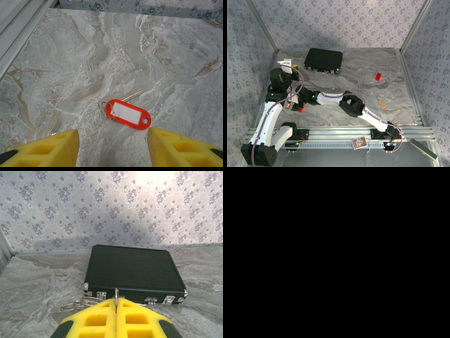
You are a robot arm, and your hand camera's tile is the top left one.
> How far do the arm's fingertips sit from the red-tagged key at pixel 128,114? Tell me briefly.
It measures 4.9 centimetres.
